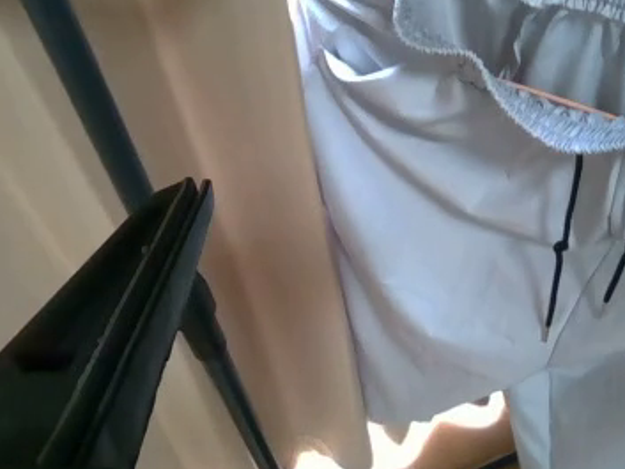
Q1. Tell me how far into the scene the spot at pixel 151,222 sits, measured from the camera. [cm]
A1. 14.8 cm

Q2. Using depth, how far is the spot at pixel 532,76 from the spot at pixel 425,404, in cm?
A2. 46.8 cm

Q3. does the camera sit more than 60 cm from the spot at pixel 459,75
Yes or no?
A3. No

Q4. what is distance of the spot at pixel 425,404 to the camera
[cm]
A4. 73.0 cm

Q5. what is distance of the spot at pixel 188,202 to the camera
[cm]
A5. 15.9 cm

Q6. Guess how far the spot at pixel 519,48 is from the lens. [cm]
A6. 38.9 cm

